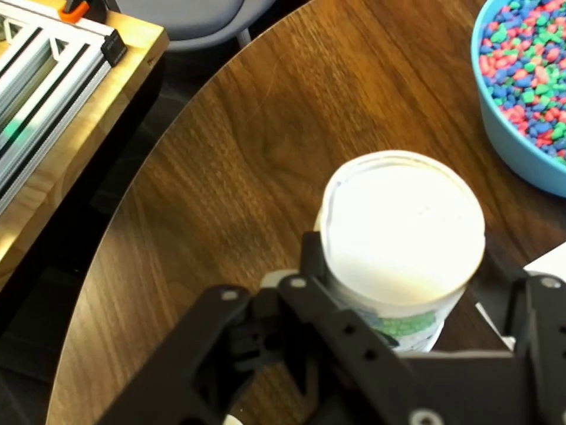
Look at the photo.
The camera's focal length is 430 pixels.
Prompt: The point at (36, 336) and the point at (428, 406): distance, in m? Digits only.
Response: 1.504

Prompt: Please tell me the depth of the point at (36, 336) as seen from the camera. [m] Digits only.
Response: 1.334

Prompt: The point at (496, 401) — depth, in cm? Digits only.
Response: 8.1

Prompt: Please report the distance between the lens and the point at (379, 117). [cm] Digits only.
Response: 31.1

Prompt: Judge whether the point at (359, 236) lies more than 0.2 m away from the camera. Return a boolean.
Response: false

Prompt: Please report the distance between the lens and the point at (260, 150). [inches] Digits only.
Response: 12.1

